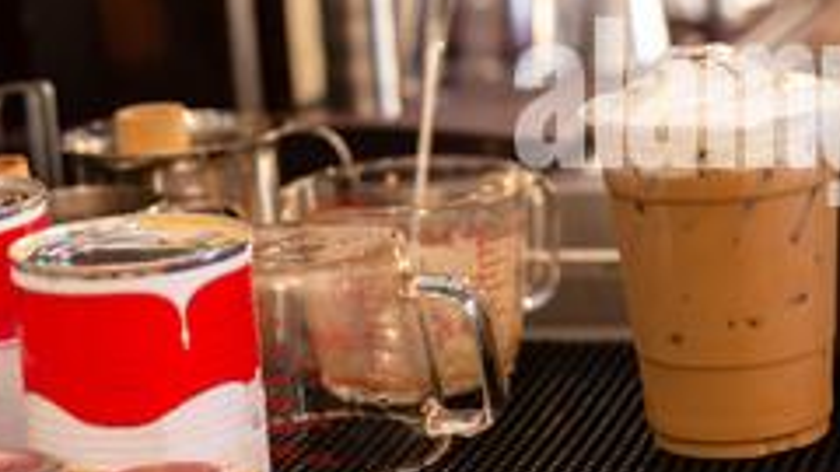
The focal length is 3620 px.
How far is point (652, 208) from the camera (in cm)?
126.6
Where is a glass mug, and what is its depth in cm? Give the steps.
Location: (456, 236)
Endpoints: (334, 169), (554, 295)
Size in pixels = sqrt((554 - 334)**2 + (295 - 169)**2) = 254 px
True size ~ 9.7 cm
Depth = focal length * true size / size in pixels = 3620 * 9.7 / 254 = 138.2 cm
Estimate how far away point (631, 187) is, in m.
1.270
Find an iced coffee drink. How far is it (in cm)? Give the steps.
Location: (726, 249)
Endpoints: (708, 50), (747, 456)
Size in pixels = sqrt((747 - 708)**2 + (456 - 50)**2) = 408 px
True size ~ 14.3 cm
Depth = focal length * true size / size in pixels = 3620 * 14.3 / 408 = 126.9 cm
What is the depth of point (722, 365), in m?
1.274
